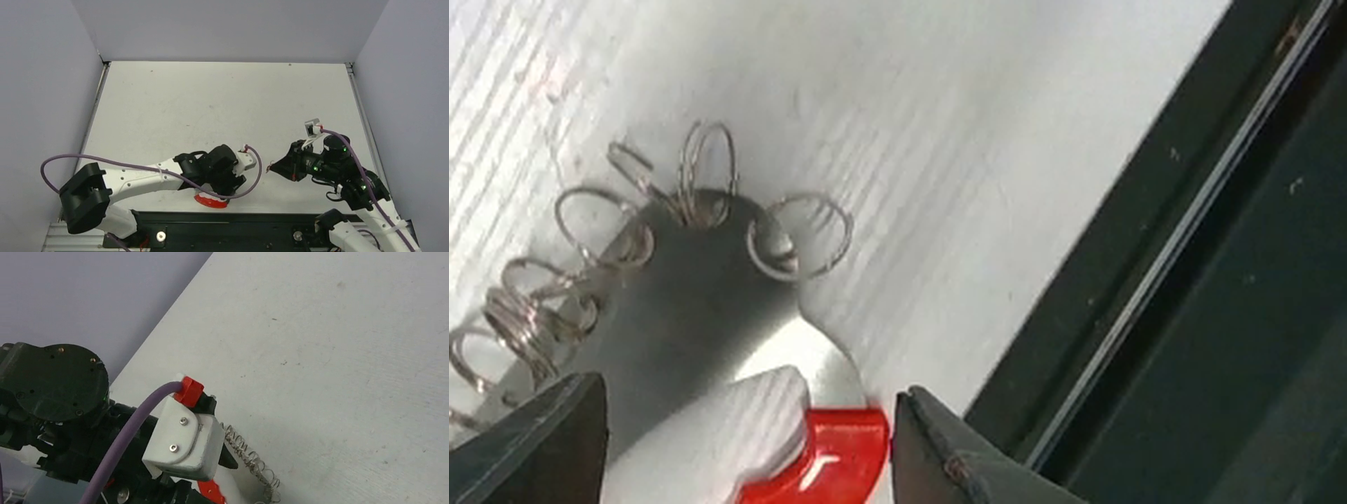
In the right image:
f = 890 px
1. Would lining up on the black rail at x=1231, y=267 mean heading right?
yes
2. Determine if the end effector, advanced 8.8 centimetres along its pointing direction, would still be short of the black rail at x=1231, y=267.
no
